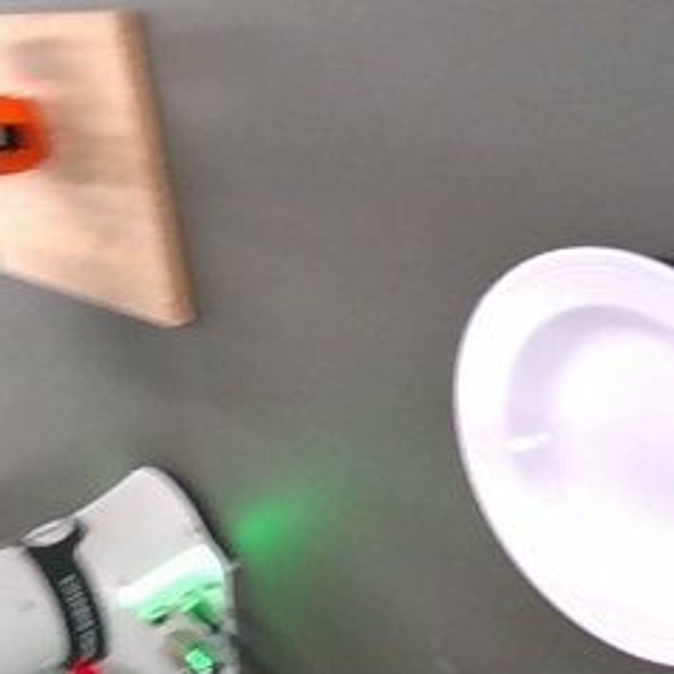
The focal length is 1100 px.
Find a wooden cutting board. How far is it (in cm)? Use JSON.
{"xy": [83, 227], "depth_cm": 92.8}
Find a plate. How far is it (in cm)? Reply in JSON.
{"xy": [638, 443], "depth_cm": 55.5}
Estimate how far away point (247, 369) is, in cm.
83.8
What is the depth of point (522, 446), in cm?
60.3
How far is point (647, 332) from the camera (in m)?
0.52
